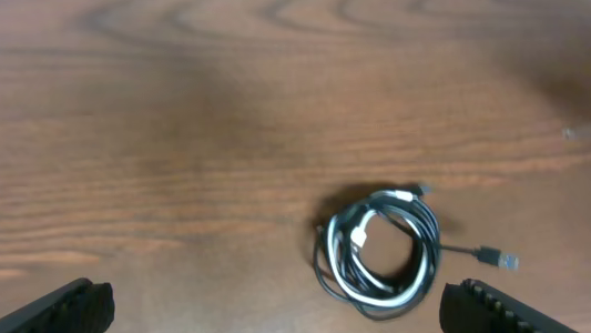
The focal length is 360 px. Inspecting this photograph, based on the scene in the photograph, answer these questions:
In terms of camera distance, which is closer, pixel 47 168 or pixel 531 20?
pixel 47 168

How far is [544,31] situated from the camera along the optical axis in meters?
0.521

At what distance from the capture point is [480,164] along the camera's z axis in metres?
0.429

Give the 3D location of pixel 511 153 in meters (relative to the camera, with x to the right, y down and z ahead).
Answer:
(0.260, -0.015, 0.444)

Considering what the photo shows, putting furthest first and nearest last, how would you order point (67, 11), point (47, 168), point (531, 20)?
1. point (531, 20)
2. point (67, 11)
3. point (47, 168)

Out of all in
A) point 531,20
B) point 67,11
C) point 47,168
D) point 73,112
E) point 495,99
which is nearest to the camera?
point 47,168

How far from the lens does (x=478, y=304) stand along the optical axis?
8.8cm

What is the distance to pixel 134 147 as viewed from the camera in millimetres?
348

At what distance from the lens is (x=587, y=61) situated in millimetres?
519

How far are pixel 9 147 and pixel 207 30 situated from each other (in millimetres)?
232

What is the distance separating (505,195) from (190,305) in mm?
364

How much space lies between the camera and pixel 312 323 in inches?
13.16

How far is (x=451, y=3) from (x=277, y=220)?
38.4cm

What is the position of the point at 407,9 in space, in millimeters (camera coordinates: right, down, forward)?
(145, -205, 479)

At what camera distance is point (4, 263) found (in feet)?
0.963

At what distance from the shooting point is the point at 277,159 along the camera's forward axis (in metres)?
0.376

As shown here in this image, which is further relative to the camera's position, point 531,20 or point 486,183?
point 531,20

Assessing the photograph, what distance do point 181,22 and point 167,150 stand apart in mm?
153

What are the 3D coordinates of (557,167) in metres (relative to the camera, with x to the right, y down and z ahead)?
(0.319, 0.001, 0.452)

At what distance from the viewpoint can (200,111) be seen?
14.74 inches

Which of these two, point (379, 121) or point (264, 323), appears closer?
point (264, 323)

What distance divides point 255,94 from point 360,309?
24.5cm

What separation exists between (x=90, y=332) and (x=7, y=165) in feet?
1.030
